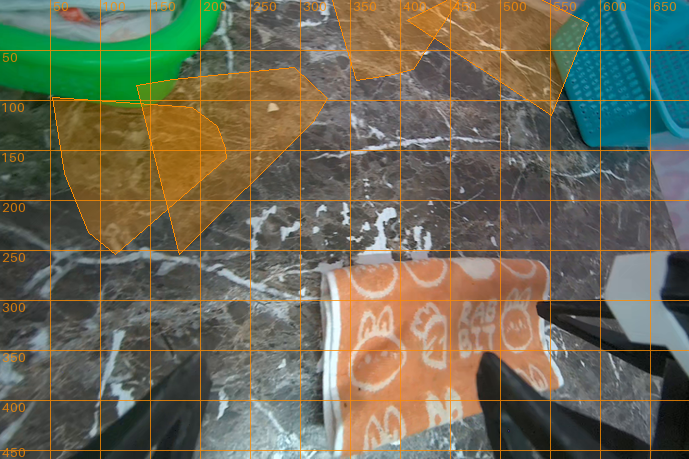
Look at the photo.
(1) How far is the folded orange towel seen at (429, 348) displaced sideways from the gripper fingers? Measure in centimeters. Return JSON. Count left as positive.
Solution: {"left_cm": -8}
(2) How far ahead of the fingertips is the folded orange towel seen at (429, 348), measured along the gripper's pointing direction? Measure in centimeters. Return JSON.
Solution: {"value_cm": 11}
